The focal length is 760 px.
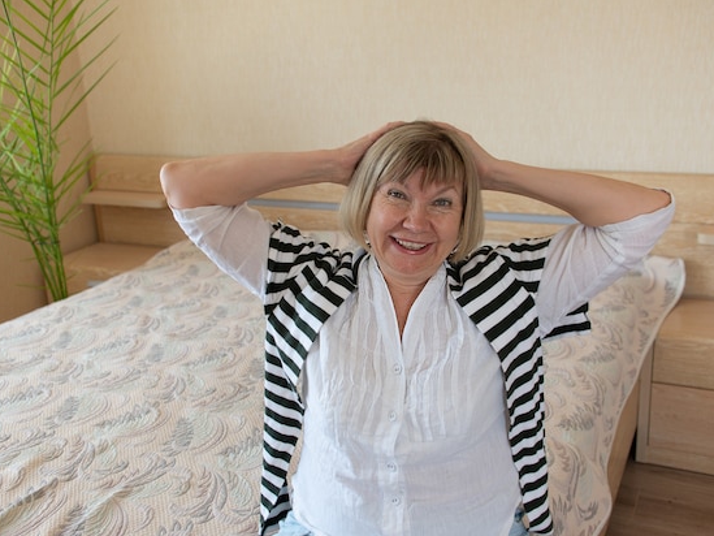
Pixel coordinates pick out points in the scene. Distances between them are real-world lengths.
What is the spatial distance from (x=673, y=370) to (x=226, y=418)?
1.41 metres

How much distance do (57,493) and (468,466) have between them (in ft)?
2.68

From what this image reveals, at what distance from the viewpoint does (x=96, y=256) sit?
10.9 ft

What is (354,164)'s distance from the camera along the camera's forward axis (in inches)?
49.7

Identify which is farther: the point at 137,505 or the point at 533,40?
the point at 533,40

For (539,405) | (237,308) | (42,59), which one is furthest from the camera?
(42,59)

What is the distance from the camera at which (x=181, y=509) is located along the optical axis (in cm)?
143

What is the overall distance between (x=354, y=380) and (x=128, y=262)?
7.48 ft

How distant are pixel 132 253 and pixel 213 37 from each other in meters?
1.00

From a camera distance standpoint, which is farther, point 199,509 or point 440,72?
point 440,72

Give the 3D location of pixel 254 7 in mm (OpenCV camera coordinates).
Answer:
(-403, -1023, 2995)

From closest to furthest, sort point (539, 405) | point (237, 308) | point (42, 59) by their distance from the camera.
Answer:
point (539, 405), point (237, 308), point (42, 59)

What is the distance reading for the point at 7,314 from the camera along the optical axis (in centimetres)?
319

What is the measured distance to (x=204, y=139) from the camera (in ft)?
10.6

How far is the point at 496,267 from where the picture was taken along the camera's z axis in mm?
1246

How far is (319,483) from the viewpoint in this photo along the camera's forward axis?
4.01 feet

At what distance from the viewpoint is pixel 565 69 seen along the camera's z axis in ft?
8.55

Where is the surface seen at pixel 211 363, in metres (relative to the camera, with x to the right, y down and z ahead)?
(-0.40, 0.26, 2.09)

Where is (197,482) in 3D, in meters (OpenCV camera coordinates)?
(-0.32, 0.43, 1.52)

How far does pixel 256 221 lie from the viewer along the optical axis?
4.21 ft

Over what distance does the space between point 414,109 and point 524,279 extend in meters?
1.72

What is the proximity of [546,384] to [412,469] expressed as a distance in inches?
34.9

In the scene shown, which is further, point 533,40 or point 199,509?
point 533,40
